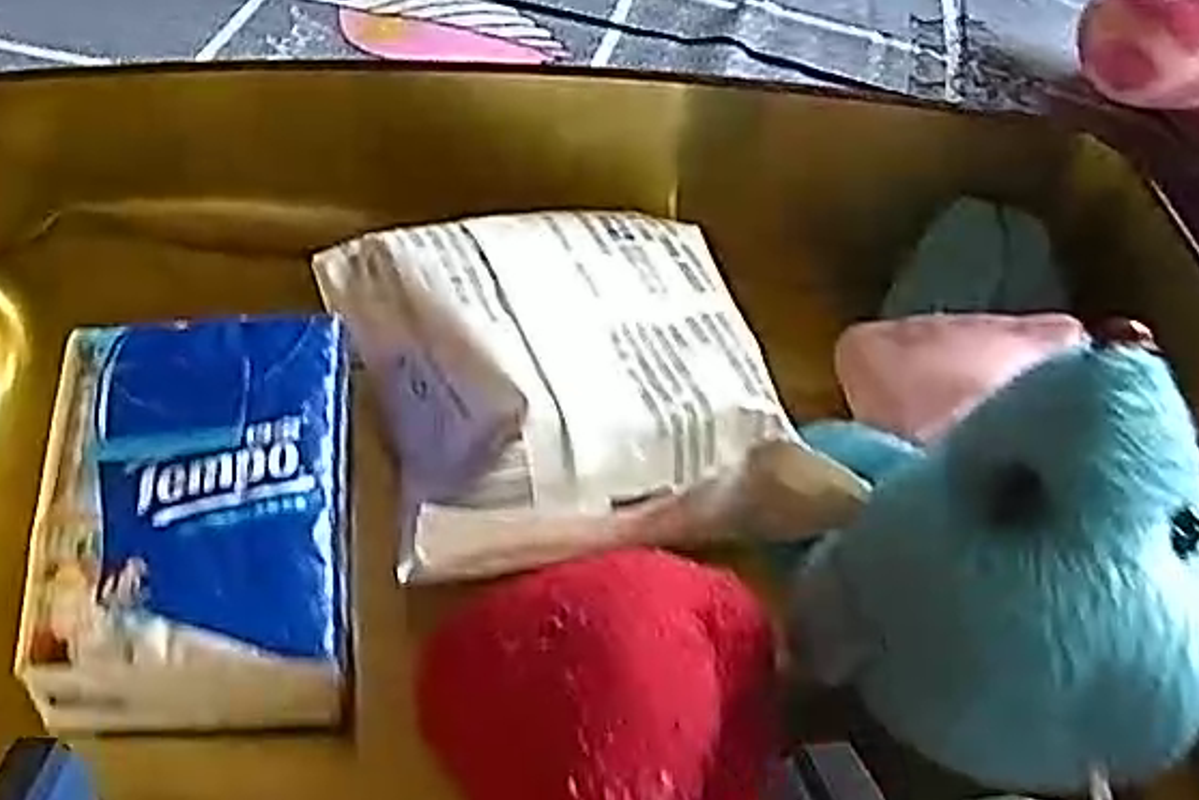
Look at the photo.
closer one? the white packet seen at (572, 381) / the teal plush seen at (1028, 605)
The teal plush.
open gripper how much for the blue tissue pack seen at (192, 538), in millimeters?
Approx. 53 millimeters.
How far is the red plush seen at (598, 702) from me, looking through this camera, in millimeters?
Approx. 183 millimeters.
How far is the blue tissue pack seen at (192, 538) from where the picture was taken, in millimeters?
Approx. 210 millimeters.
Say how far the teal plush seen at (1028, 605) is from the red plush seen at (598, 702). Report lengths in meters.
Approx. 0.065 meters.
